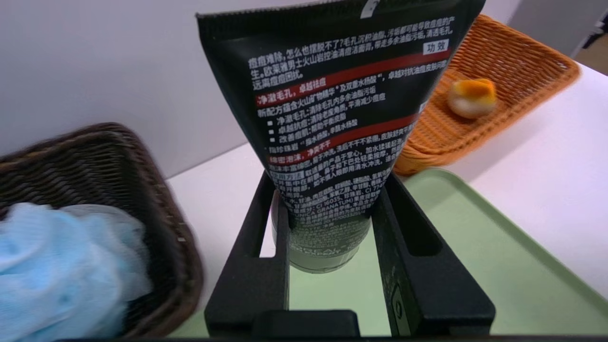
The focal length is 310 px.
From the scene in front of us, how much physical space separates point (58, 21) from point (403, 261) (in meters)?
0.278

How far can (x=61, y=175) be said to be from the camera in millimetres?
273

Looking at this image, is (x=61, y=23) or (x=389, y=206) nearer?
(x=389, y=206)

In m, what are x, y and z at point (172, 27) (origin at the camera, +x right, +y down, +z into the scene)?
(-0.113, -0.125, 0.262)

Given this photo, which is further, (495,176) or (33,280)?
(495,176)

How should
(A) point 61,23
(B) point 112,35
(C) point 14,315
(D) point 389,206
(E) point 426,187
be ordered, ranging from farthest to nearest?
(E) point 426,187, (B) point 112,35, (A) point 61,23, (C) point 14,315, (D) point 389,206

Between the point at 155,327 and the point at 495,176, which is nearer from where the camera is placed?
the point at 155,327

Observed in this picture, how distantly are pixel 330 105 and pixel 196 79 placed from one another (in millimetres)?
290

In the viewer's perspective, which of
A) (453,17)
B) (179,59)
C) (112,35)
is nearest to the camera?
(453,17)

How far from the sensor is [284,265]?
0.060 meters

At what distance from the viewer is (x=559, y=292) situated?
0.956 ft

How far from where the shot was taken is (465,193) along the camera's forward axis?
36.3 cm

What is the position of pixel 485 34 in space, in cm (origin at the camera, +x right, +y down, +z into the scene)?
(27.3, -20.8, 45.6)

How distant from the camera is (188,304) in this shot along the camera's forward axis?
19.4cm

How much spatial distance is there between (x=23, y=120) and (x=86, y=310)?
161 mm

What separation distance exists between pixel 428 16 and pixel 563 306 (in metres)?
0.359

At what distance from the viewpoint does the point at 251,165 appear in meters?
0.396

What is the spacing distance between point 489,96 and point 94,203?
1.568ft

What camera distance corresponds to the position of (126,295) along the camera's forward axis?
229 mm

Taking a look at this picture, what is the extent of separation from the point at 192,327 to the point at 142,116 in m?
0.204

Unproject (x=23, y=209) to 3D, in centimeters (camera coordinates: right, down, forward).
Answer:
(-20.1, 2.6, 21.8)

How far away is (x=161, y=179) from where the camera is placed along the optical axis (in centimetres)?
24.4

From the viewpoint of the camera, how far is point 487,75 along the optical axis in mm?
471
